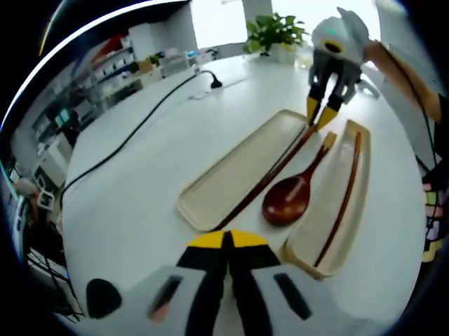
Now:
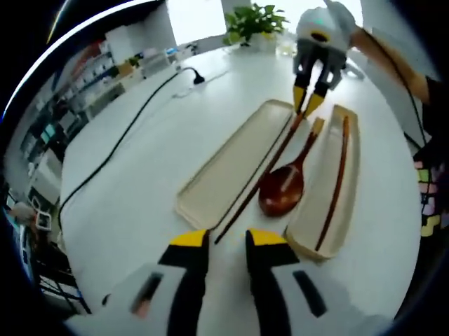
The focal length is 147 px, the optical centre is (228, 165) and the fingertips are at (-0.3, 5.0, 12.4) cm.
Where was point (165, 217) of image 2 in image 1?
[165, 215]
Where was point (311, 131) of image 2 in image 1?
[322, 145]
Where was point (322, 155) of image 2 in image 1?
[331, 170]
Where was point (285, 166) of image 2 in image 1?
[293, 177]
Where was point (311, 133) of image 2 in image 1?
[322, 146]
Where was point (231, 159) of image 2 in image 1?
[239, 164]
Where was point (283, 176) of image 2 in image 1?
[290, 186]
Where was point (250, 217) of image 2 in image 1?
[252, 224]
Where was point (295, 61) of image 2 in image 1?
[310, 72]
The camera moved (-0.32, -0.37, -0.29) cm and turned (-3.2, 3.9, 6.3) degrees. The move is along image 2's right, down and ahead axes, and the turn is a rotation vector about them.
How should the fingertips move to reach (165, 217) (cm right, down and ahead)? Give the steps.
Match in image 1: (165, 215)
Lens distortion: too large to triangulate
Depth by eye ≈ 14.1 cm
Right of the camera ≈ -6.9 cm
Down from the camera ≈ 5.6 cm
Offset = (right, down, depth) − fingertips = (-6.9, 5.6, 14.1) − (-0.3, 5.0, 12.4) = (-6.6, 0.6, 1.7) cm
Would closing now pinch that exact spot? no
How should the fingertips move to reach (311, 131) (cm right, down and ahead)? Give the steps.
Match in image 1: (322, 145)
Lens distortion: too large to triangulate
Depth by eye ≈ 17.9 cm
Right of the camera ≈ 11.5 cm
Down from the camera ≈ -4.7 cm
Offset = (right, down, depth) − fingertips = (11.5, -4.7, 17.9) − (-0.3, 5.0, 12.4) = (11.8, -9.7, 5.5) cm
Would closing now pinch that exact spot? no
